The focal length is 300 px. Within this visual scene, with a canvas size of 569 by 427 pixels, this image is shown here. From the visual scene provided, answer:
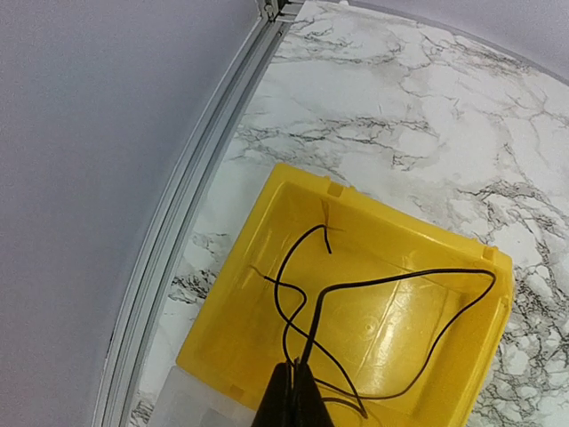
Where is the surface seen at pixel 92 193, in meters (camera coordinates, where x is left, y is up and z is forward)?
(0.156, 0.020, 0.201)

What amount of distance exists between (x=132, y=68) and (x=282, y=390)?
243mm

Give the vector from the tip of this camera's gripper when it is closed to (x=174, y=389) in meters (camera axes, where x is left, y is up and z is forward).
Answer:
(0.060, -0.034, 0.037)

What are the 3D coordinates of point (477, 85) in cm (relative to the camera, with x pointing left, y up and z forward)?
(-19.7, 14.0, 25.1)

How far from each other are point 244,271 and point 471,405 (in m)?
0.166

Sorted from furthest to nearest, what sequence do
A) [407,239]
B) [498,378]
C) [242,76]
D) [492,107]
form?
[242,76] → [492,107] → [498,378] → [407,239]

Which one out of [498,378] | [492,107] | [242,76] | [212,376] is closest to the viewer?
[212,376]

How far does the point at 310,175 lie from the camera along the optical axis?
0.154 metres

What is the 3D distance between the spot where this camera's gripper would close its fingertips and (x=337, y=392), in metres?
0.123

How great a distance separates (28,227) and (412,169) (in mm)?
292

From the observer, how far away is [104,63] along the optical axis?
0.169 m

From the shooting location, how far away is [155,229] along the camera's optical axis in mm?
283

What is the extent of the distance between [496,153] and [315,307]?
0.214 metres

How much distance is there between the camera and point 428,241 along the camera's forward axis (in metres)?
0.141

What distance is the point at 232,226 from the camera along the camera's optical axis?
23.3 cm

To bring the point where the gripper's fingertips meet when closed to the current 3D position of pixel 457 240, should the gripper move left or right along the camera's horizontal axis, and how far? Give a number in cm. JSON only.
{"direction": "right", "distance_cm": 8.5}

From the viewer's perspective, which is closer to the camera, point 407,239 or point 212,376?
point 212,376

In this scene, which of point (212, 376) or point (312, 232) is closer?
point (212, 376)

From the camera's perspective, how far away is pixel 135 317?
0.818 ft

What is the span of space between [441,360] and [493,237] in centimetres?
10.9

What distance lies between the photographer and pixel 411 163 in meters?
0.233

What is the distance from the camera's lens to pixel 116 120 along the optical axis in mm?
203

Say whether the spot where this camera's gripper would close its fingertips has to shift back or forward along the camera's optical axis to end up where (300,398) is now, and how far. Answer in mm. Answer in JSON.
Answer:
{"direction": "back", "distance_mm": 23}

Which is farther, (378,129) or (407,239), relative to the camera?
(378,129)

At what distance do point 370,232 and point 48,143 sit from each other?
0.211 meters

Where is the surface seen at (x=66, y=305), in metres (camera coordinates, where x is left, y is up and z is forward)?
(0.185, -0.071, 0.194)

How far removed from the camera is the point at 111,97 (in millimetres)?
189
